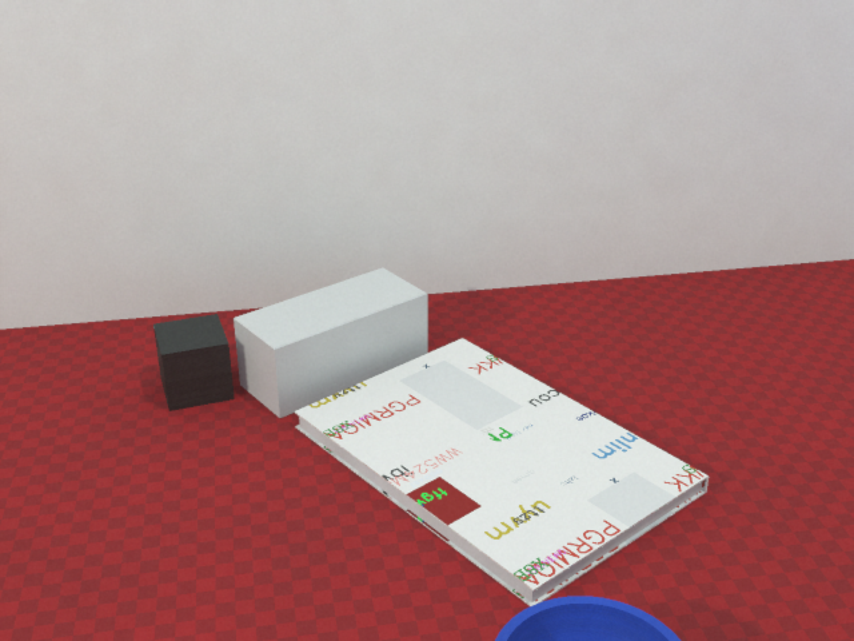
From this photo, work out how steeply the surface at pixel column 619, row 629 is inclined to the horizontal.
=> ~77°.
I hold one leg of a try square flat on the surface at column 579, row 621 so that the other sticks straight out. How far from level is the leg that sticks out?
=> ~12°.
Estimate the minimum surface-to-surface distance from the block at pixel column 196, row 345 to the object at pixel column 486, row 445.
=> ~5.1 cm.
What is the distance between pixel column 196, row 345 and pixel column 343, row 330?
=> ~8.8 cm.
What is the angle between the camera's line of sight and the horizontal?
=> ~29°.
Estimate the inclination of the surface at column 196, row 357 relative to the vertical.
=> ~1°.
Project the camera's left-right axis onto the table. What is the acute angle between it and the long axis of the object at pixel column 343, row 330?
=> ~38°.
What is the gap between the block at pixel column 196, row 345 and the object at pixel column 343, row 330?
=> ~0.6 cm.
